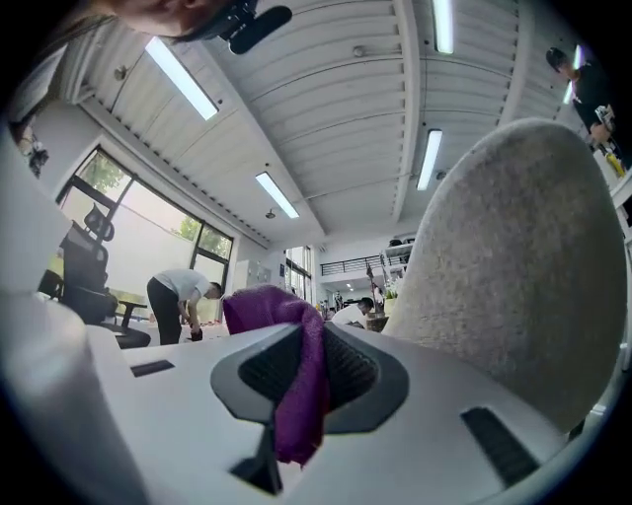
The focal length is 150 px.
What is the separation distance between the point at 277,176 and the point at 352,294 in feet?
18.51

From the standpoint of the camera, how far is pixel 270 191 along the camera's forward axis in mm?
2355

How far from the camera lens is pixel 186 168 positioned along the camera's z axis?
1.99 metres

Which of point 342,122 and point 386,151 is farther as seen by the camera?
point 386,151

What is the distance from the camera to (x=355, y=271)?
5.69 metres

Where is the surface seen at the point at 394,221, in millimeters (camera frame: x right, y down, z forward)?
(2175, -811, 3822)

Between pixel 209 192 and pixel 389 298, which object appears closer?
pixel 389 298

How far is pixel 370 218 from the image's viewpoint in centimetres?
388.5

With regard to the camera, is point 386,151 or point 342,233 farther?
point 342,233

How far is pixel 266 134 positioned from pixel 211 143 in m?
0.93

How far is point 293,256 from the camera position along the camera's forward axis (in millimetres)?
5470

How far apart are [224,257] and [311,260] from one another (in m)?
3.10

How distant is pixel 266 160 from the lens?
7.129 ft

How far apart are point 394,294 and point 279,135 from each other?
7.806 ft

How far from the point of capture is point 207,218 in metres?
2.98

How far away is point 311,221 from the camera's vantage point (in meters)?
3.92

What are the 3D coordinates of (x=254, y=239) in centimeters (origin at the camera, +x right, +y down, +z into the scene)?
(-180.1, -33.6, 418.1)

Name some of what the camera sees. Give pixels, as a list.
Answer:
- cloth (295, 386)
